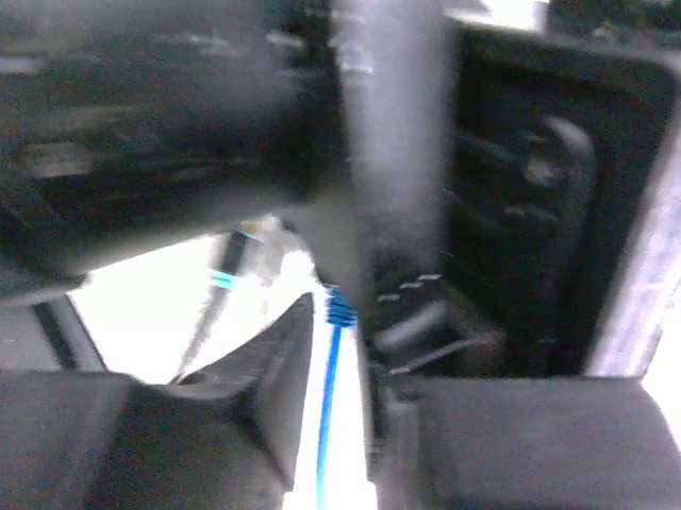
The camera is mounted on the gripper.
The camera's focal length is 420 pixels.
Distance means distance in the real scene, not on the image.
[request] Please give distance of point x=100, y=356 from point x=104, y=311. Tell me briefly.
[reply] Around 2.2 centimeters, point to point.
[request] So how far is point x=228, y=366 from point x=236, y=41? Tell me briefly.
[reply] It's about 6.2 centimeters.
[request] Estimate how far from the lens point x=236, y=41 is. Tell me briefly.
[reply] I'd estimate 4.2 centimeters.
